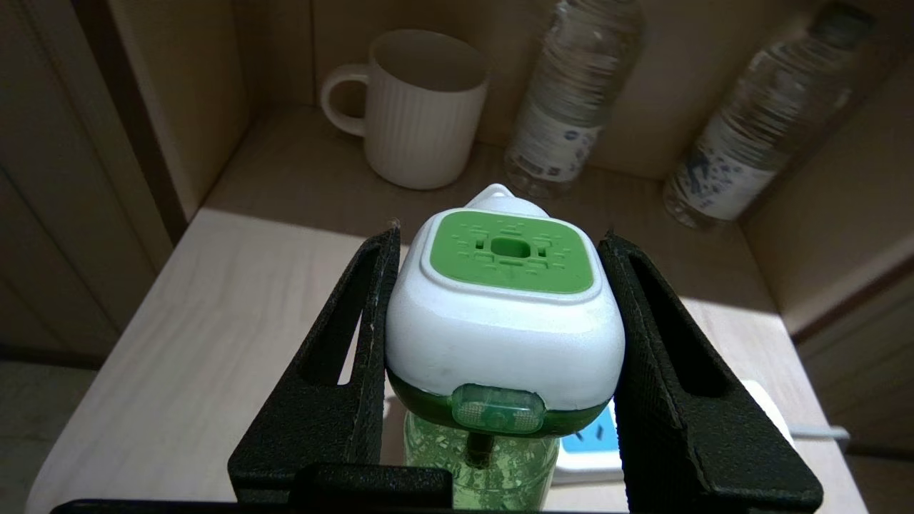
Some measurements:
Looking at this photo, what's the depth of the white mug at <433, 147>? Measure in cm. -> 35.4
Please work out how wide the white mug at <433, 147> is. Measure in cm. -> 11.8
